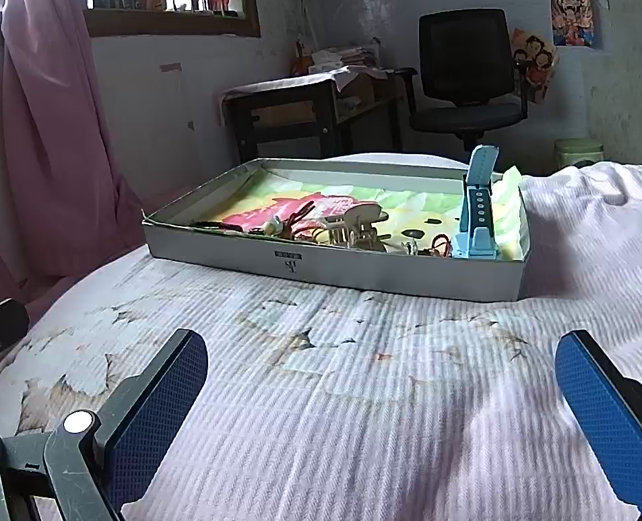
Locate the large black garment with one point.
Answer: Large black garment not found.
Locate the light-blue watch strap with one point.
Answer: (476,208)
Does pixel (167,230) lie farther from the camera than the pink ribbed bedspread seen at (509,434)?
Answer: Yes.
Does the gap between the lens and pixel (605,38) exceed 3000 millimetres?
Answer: No.
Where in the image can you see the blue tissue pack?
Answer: Blue tissue pack not found.
